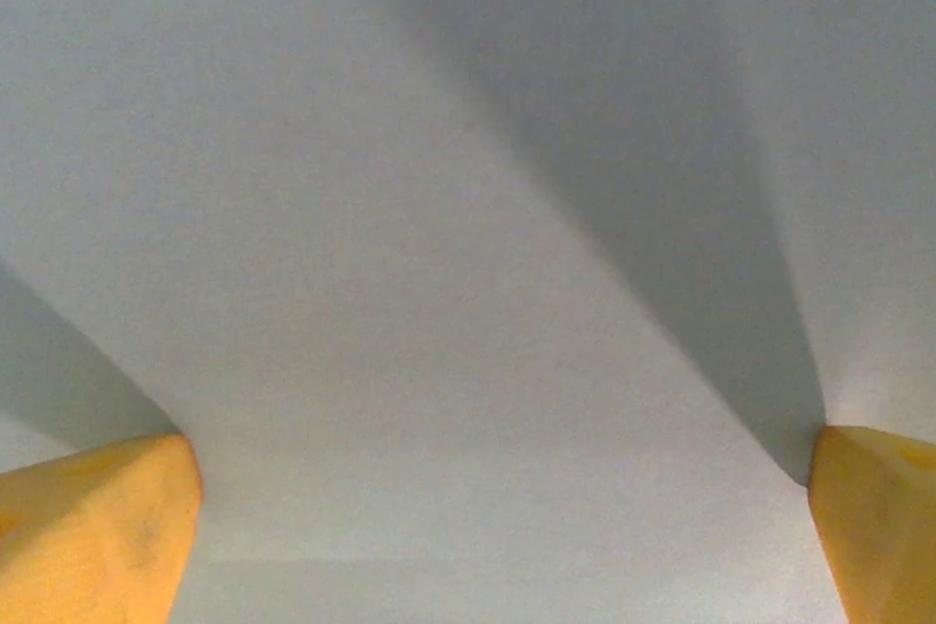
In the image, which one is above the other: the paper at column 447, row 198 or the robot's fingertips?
the paper at column 447, row 198

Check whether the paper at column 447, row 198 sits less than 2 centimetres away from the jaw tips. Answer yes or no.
no

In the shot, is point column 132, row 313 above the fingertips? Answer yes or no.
yes

